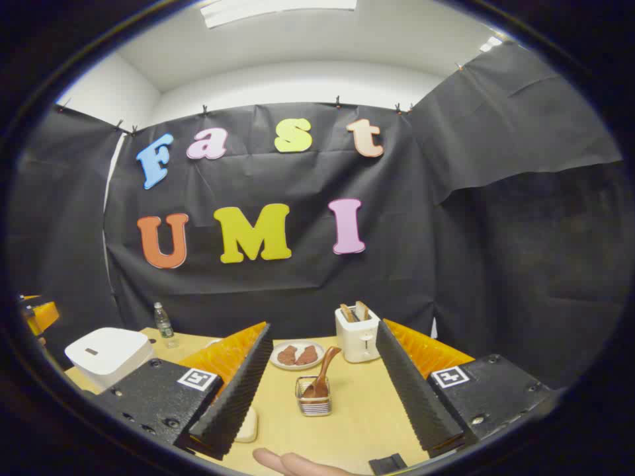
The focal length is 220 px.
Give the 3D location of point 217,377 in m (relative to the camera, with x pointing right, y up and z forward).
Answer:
(-0.042, -0.066, 0.064)

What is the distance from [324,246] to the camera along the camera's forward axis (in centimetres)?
103.7

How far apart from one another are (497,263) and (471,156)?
56.3 centimetres

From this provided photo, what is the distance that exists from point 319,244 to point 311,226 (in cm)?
11.1

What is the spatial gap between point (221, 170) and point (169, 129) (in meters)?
0.52

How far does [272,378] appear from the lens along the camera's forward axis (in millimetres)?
509

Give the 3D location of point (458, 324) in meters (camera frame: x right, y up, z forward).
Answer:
(0.723, -0.500, 0.837)

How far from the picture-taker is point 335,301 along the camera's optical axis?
1.02 metres

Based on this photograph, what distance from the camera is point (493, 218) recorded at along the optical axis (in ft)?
2.20

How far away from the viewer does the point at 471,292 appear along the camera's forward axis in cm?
78.4

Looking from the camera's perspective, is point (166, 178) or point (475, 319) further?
point (166, 178)

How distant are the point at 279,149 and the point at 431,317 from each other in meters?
1.37

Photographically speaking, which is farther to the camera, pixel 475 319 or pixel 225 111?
pixel 225 111

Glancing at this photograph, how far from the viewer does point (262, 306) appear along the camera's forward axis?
988 millimetres

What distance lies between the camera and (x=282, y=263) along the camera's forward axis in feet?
3.33

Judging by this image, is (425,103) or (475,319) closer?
(475,319)

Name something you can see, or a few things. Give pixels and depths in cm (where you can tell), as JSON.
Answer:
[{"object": "toaster", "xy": [358, 338], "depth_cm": 58.6}, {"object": "chopstick holder", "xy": [314, 404]}]

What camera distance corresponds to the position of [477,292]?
748 millimetres
